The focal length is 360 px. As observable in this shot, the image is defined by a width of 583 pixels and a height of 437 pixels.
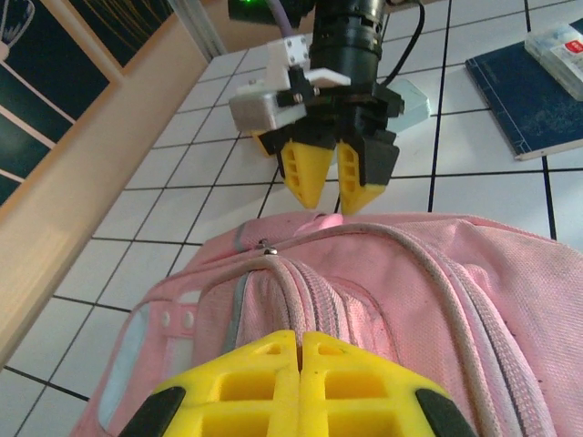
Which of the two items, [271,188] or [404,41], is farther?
[404,41]

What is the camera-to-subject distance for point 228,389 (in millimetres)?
72

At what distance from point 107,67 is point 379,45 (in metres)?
0.545

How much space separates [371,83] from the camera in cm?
25.1

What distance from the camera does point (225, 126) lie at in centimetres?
61.4

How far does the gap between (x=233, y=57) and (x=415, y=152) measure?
20.79 inches

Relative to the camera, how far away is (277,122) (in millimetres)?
234

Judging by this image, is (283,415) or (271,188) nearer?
(283,415)

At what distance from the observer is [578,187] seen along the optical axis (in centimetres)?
31.5

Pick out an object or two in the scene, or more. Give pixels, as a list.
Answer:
- bag (474, 309)

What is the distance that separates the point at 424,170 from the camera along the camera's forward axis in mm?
393

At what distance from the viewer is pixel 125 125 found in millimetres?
664

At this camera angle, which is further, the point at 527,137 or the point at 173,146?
the point at 173,146

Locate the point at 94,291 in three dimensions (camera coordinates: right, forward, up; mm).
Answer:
(-265, 486, -97)

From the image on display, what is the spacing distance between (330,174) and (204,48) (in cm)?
58.3

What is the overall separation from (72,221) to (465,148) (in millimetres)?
577

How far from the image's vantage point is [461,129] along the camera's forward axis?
0.408 meters

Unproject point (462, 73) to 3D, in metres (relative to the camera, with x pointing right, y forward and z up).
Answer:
(0.224, 0.465, 0.192)
